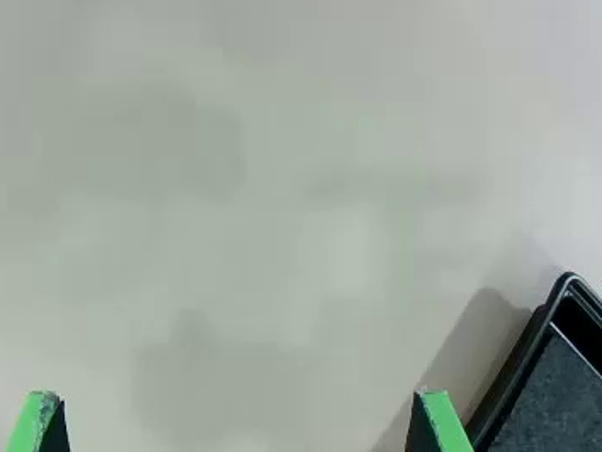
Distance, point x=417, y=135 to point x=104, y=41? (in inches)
6 in
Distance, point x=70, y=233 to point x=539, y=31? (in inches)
11 in
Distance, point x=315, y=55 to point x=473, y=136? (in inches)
3 in
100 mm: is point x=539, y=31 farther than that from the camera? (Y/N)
Y
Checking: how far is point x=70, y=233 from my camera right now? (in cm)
23 cm
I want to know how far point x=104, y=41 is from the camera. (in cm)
25 cm
